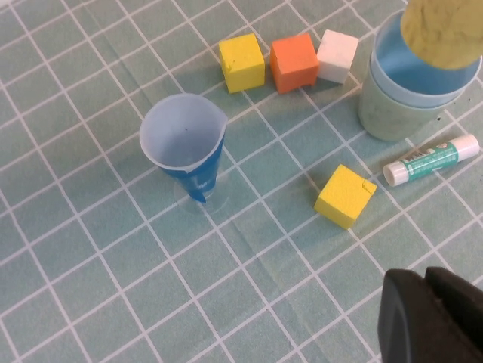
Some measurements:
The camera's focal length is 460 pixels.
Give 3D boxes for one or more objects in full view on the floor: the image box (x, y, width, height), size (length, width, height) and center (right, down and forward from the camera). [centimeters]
1. blue plastic cup: [140, 94, 88, 109]; [5.4, 5.3, 12.4]; [-3.6, -1.3, 35.7] cm
2. yellow cube: [314, 165, 63, 64]; [3.9, 3.5, 3.6]; [8.6, 1.6, 39.0] cm
3. orange cube: [270, 33, 49, 61]; [3.9, 3.7, 3.8]; [4.7, -10.6, 43.3] cm
4. yellow cube: [219, 33, 46, 60]; [3.7, 3.7, 3.7]; [0.0, -10.7, 43.5] cm
5. white cube: [317, 29, 41, 54]; [3.8, 3.3, 2.9]; [8.8, -11.5, 43.9] cm

